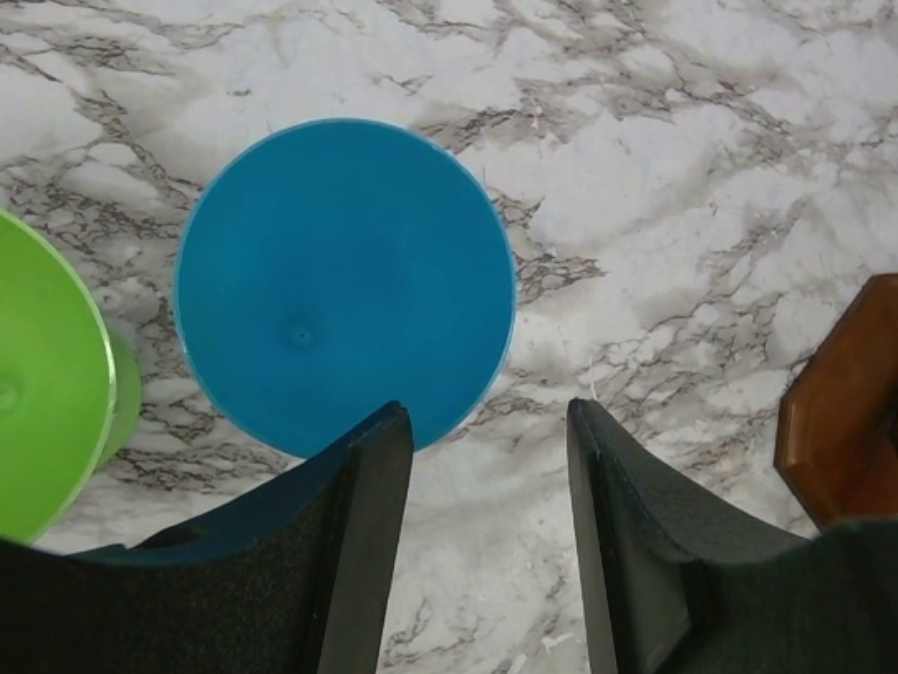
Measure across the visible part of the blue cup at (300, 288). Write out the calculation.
Actual size ≈ 8.1 cm
Opposite edges: (175, 298), (513, 273)
Size in the image = √((513 − 175)² + (298 − 273)²) = 339 px
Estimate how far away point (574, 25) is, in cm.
39.7
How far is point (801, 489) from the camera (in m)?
0.434
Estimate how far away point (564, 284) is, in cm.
37.5
